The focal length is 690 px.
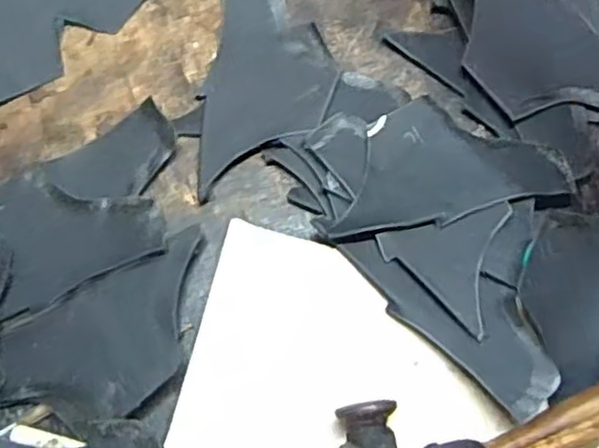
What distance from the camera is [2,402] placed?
379 mm

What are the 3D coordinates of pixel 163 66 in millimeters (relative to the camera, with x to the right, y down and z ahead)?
(-87, -101, 446)

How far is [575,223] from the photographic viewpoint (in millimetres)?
363

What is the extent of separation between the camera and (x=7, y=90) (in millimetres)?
434

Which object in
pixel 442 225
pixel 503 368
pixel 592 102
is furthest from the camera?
pixel 592 102

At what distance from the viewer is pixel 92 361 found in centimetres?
37.7

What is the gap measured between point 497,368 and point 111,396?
20.1cm

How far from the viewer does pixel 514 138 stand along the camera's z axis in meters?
0.421

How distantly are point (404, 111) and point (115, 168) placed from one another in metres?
0.177

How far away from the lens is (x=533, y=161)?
0.410m

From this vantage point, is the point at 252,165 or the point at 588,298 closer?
the point at 588,298

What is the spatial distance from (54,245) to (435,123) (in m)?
0.234

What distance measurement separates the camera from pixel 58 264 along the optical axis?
1.308 feet

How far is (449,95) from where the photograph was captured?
0.438m

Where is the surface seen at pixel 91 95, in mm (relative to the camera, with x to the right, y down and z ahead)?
(-131, -81, 440)

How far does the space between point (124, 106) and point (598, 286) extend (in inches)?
11.74

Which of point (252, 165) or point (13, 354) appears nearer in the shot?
point (13, 354)

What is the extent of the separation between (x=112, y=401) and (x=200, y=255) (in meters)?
0.093

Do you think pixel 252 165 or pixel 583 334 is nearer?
pixel 583 334

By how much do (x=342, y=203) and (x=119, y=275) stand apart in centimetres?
13.4

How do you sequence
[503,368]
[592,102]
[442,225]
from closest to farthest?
[503,368] → [442,225] → [592,102]

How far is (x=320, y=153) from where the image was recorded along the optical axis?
16.15 inches

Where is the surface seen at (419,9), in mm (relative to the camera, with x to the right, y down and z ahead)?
(79, -142, 456)
